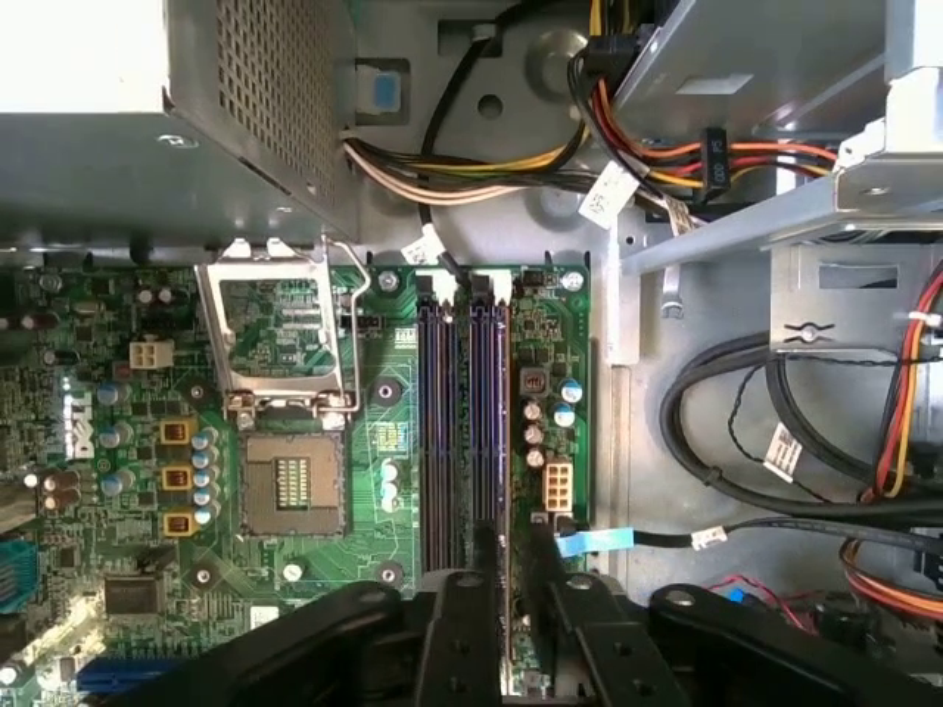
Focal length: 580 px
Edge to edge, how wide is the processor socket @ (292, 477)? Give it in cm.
4.0 cm
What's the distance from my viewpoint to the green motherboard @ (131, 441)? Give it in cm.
23.2 cm
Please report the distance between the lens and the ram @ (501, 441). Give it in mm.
215 mm
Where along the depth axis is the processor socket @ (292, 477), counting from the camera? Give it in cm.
23.3 cm
